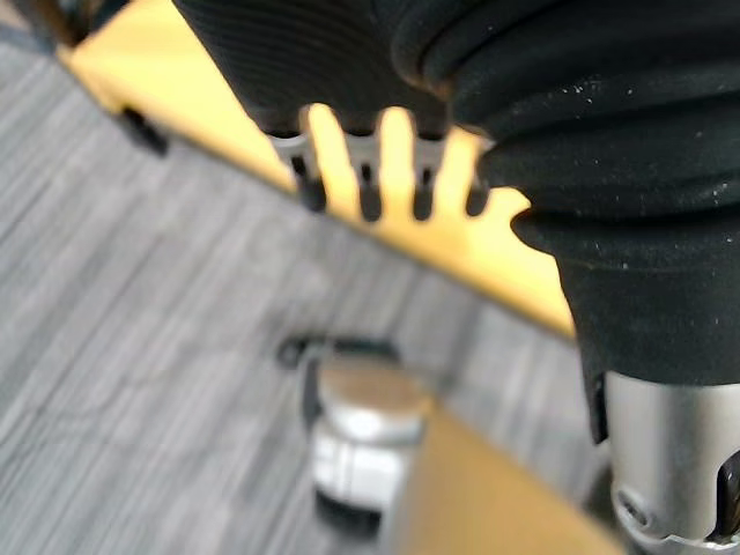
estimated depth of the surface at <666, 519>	0.074 metres
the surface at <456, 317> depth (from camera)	0.592 metres
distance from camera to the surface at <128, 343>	0.500 metres
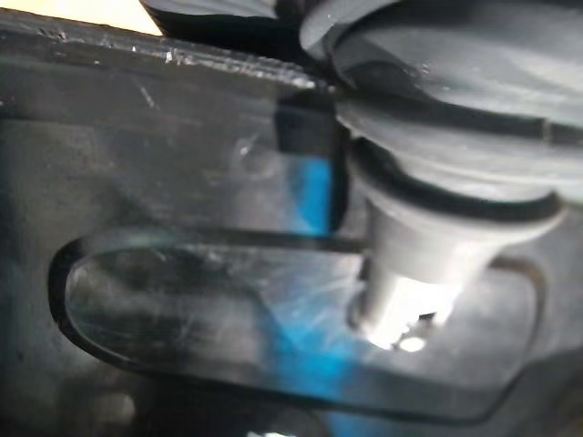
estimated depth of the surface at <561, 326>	0.124 metres
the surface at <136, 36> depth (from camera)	0.071 metres
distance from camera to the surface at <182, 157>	0.091 metres
